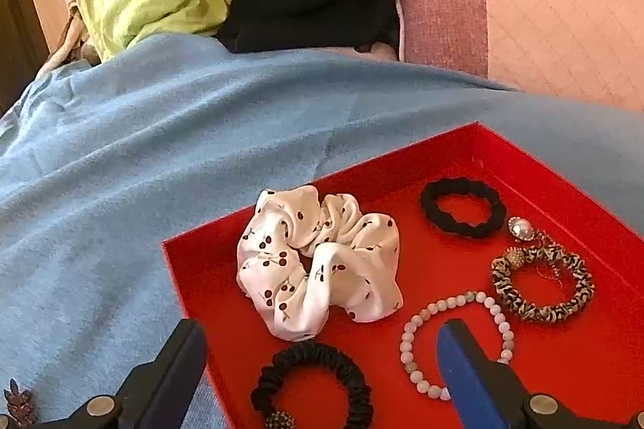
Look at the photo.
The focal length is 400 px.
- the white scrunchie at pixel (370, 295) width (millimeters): 84
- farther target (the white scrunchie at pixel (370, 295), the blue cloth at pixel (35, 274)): blue cloth
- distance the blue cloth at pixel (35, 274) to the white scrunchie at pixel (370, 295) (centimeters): 22.8
